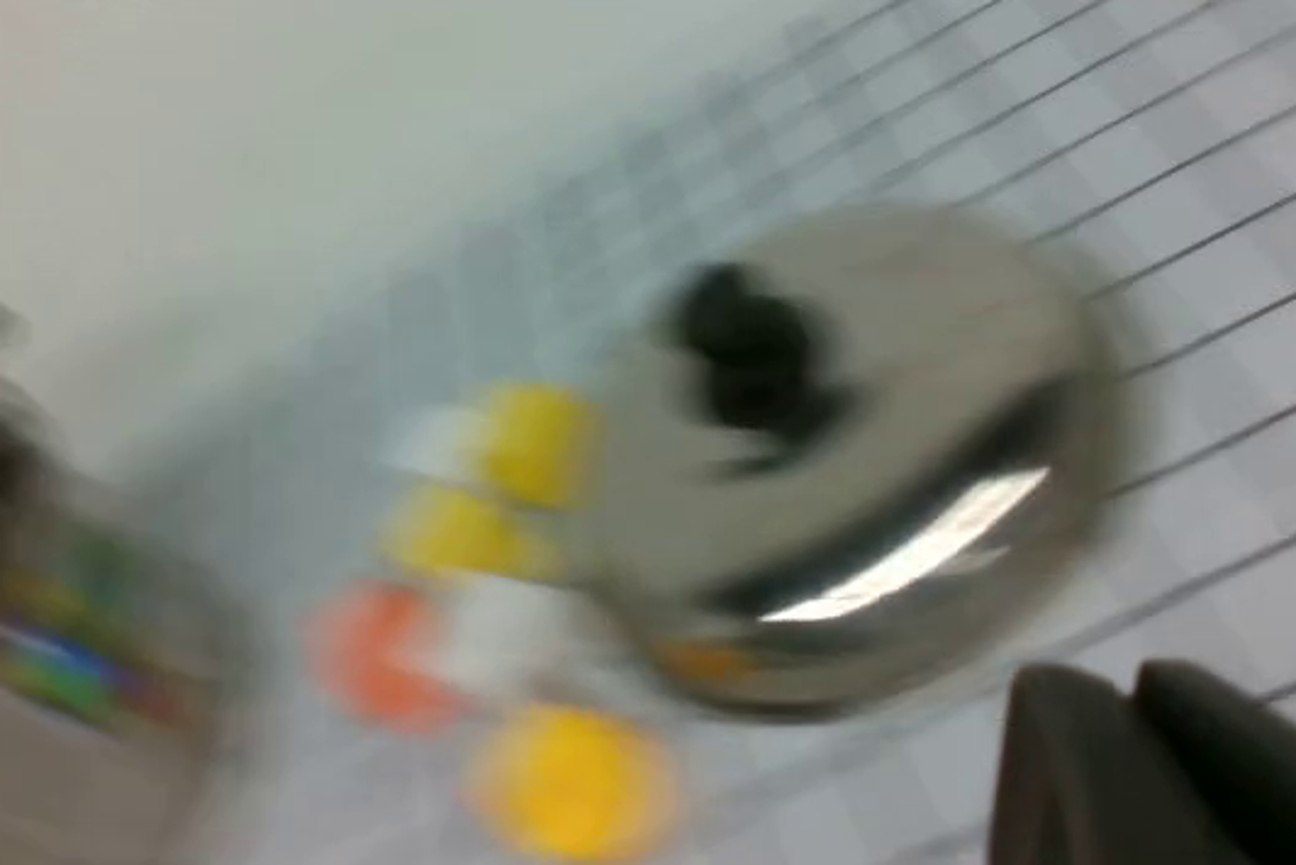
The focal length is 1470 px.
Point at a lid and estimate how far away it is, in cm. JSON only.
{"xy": [856, 398], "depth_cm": 50.6}
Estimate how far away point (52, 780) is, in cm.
58.3
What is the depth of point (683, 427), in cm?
54.4
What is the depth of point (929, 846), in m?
0.397
